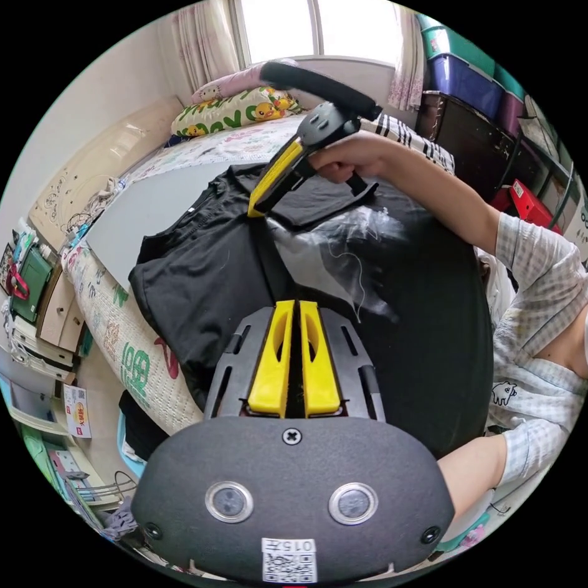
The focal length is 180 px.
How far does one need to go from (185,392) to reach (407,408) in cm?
40.2

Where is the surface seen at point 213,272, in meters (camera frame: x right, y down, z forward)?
(-0.181, -0.049, 0.369)

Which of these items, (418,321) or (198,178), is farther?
(198,178)

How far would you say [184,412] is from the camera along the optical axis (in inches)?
9.87

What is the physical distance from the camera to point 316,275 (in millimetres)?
340

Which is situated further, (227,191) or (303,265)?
(227,191)

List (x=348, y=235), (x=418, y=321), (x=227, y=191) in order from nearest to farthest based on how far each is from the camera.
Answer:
(x=418, y=321), (x=348, y=235), (x=227, y=191)

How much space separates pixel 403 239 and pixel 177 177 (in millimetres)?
1143

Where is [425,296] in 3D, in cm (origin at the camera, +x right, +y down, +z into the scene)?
(26.5, 0.3, 29.6)

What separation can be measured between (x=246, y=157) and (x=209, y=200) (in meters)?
0.414

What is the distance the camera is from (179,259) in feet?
1.301

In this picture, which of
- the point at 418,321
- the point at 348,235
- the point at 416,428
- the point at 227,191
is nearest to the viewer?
the point at 416,428

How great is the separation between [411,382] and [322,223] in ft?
1.254

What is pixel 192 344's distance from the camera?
289 mm

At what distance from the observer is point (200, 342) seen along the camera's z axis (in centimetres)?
29.1

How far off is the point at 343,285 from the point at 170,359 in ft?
1.263

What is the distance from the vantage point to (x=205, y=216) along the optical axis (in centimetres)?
46.4

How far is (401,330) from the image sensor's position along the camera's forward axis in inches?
10.80

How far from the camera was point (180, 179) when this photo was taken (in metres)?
0.718

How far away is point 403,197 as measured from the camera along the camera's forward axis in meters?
0.437

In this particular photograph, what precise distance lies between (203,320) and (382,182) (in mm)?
646

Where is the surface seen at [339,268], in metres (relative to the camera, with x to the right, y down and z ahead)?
(0.092, -0.052, 0.342)
